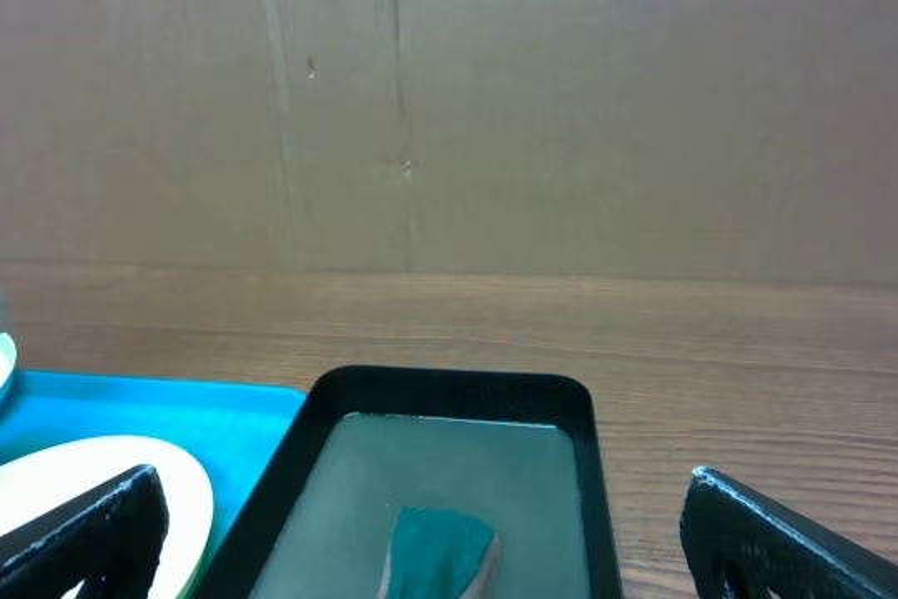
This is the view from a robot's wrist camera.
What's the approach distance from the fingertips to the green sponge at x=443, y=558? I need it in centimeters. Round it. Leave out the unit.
11
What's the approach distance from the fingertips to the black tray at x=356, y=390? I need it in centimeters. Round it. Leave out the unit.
26
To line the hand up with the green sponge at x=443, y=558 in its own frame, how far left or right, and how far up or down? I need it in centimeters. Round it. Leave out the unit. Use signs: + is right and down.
1, 15
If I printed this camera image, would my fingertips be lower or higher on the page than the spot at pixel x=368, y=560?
higher
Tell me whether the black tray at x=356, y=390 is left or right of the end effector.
left
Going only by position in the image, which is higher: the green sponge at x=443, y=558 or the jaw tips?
the jaw tips
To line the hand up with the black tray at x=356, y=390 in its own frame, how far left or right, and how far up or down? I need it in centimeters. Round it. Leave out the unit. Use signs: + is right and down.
-5, 15
